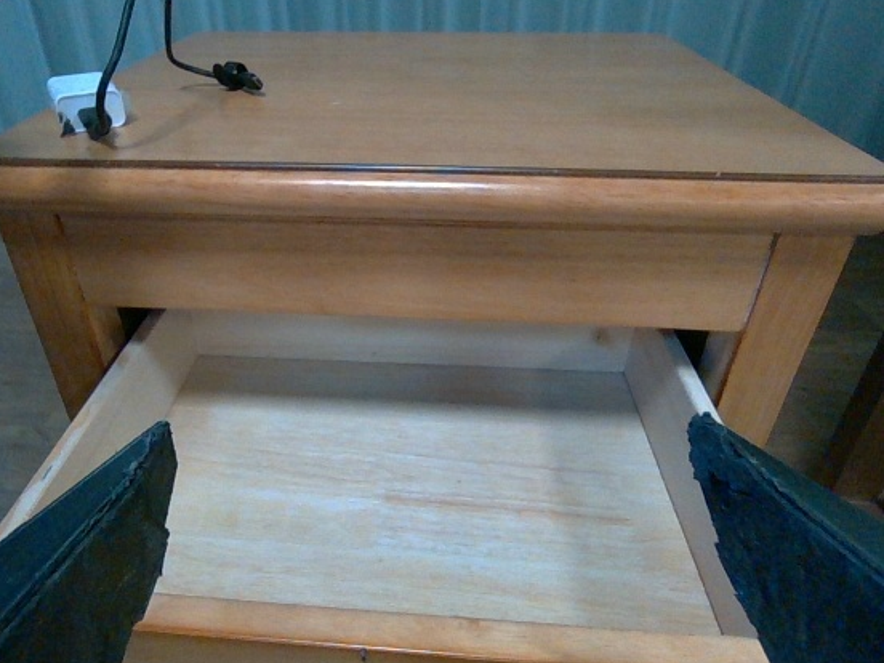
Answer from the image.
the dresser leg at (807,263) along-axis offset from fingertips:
0.216 m
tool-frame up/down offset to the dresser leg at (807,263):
Down by 0.079 m
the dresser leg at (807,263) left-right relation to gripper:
Right
